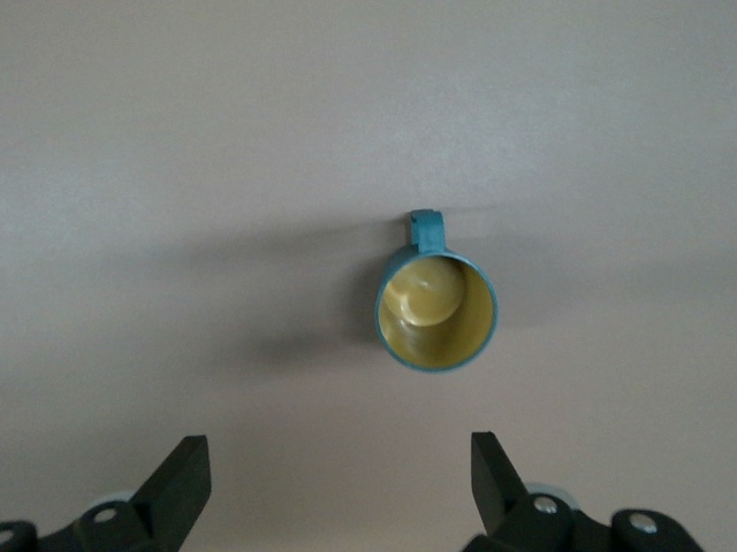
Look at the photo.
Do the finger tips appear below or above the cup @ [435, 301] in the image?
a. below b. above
a. below
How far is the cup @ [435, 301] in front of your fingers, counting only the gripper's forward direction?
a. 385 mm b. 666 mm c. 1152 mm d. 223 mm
d. 223 mm
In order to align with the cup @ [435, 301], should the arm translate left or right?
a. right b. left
a. right
